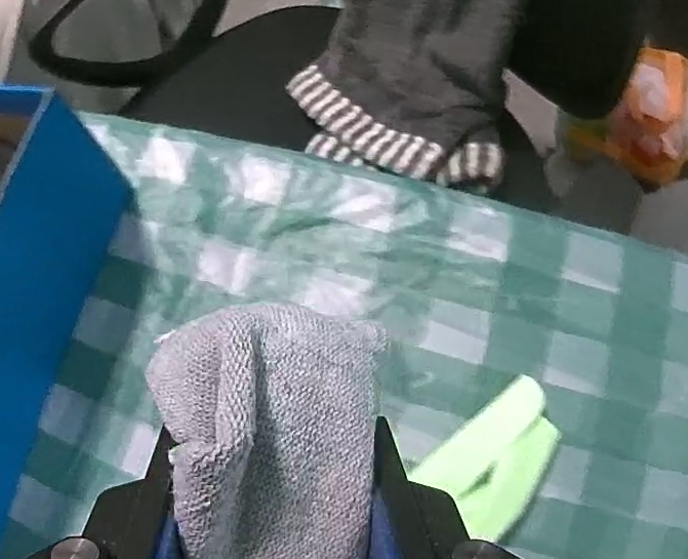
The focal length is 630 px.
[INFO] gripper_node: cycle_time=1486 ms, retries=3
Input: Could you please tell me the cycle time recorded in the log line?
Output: 1486 ms
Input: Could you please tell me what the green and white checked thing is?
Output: It is a tablecloth covering the table.
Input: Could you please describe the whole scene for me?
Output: A gripper at the bottom of the view is holding a light grey knitted fabric item above a table with a green and white checked cover. A bright lime-green folded item lies on the table, and part of a blue box is at the left. Beyond the table, a dark grey fabric item with striped edges rests on a black surface, with something orange in the background.
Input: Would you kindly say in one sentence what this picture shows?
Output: It shows a gripper holding a piece of grey fabric over a checked tablecloth, with a green folded item and a blue box nearby.
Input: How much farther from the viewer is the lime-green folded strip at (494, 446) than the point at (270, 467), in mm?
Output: 213 mm
